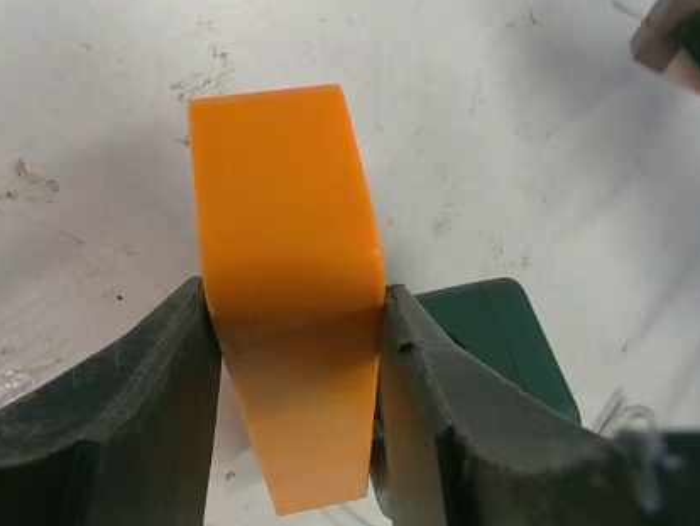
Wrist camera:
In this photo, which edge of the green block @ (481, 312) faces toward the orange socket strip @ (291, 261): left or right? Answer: left
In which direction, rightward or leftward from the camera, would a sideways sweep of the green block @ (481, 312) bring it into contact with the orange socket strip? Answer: leftward
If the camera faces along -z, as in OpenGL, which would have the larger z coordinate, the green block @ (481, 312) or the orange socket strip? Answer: the orange socket strip
